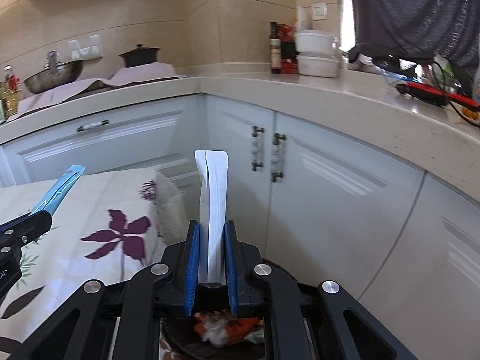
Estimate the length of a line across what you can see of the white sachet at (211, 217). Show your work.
Actual span: about 1.5 cm
Endpoints: (199, 217), (225, 217)
Span in pixels = 225 - 199 = 26 px
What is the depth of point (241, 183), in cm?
69.9
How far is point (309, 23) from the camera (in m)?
0.781
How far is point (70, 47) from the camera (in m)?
0.835
